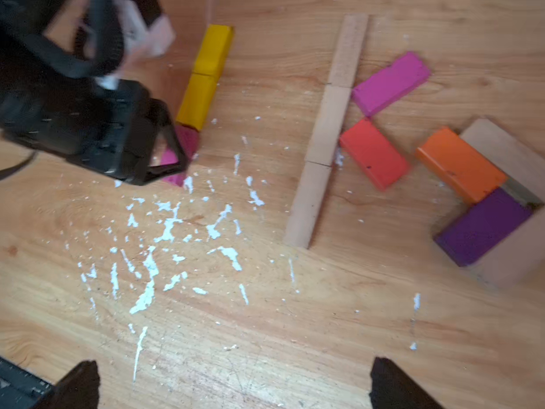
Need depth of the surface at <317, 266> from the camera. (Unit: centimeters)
approx. 28.3 centimeters

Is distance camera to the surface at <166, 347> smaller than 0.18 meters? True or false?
false

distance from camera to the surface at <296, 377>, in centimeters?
approx. 26.6 centimeters

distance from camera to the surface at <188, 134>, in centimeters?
approx. 32.5 centimeters

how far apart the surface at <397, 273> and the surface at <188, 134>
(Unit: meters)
approx. 0.246 meters

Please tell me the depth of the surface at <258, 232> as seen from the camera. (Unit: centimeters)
approx. 30.0 centimeters

